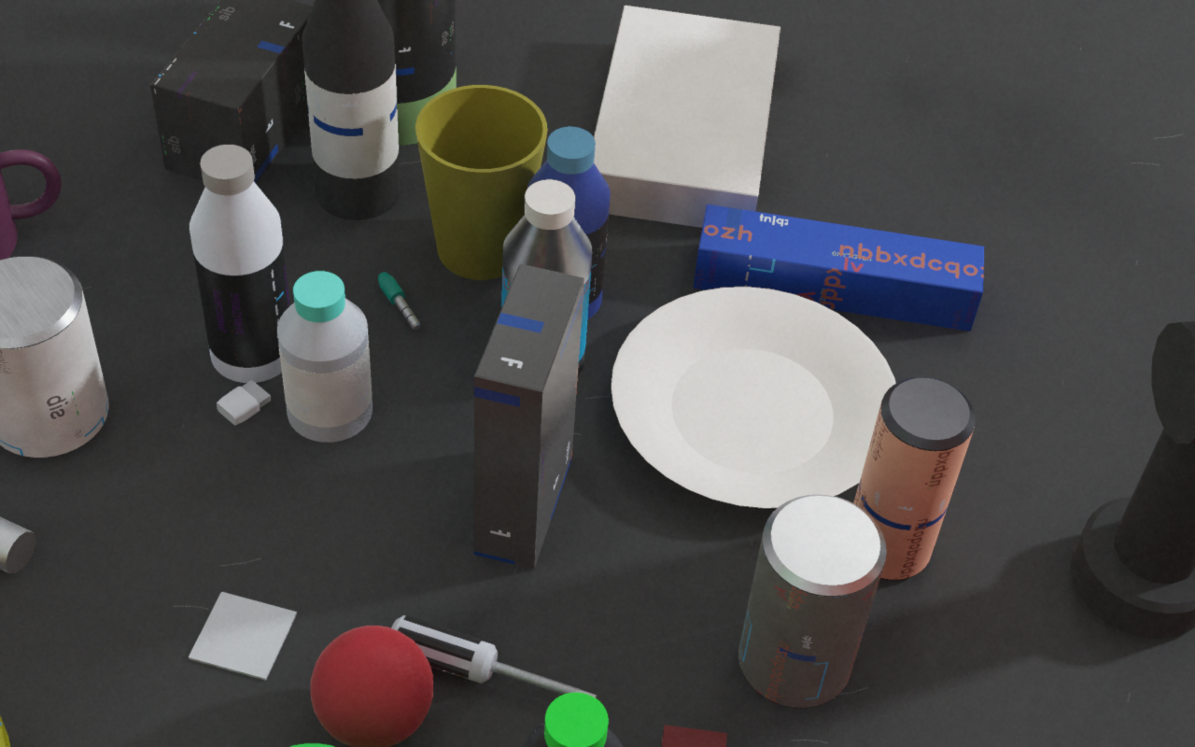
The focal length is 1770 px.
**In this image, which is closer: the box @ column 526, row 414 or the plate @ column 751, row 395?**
box

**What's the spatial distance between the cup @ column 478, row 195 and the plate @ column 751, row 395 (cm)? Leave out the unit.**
22.0

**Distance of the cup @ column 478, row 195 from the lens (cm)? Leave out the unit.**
114.7

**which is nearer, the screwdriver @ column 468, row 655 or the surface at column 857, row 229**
screwdriver @ column 468, row 655

